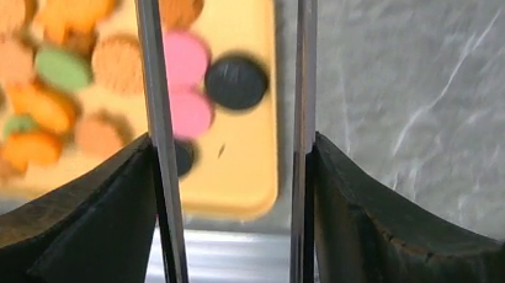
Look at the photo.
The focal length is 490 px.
Query: Is the green cookie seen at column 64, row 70 lost if only the right half of the frame is kept?
Result: yes
Query: Suppose a robot must pull the green cookie, not push it, so it ends up further off-centre in the image. Which side of the green cookie should the gripper hold, left or right?
Result: left
